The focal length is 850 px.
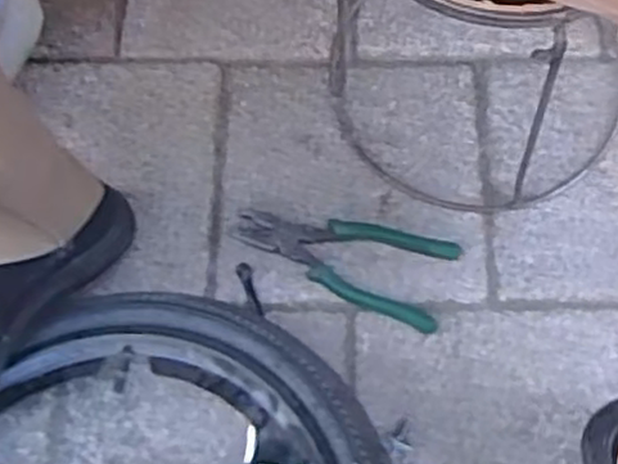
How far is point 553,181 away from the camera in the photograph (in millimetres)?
776

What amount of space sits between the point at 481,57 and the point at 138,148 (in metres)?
0.343

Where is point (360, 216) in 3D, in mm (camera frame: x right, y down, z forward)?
(48, -14, 782)

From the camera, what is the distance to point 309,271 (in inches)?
30.07

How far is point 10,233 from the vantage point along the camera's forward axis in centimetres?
62.6

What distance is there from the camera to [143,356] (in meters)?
0.713

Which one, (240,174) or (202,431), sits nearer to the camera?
(202,431)

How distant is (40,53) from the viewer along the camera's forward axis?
2.838 feet

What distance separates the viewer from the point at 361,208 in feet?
2.572

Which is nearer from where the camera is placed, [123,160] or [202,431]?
[202,431]

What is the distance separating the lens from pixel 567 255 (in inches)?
29.74

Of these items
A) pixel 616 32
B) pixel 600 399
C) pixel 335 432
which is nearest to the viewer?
pixel 335 432

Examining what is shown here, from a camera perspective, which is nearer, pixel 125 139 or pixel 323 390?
pixel 323 390

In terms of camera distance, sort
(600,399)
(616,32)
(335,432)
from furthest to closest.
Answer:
(616,32) > (600,399) > (335,432)

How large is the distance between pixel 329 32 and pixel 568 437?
44.4 cm

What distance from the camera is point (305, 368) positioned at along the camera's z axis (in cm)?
65.1

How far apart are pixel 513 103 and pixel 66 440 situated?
502 mm

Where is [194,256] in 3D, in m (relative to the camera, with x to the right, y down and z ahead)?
(-0.103, 0.022, 0.779)

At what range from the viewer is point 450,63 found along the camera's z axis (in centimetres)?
82.2

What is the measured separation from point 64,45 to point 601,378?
603mm

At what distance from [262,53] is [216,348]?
315mm

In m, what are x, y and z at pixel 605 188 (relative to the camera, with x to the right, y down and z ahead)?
(0.277, -0.041, 0.773)

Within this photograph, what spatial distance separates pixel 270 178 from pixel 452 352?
234 millimetres
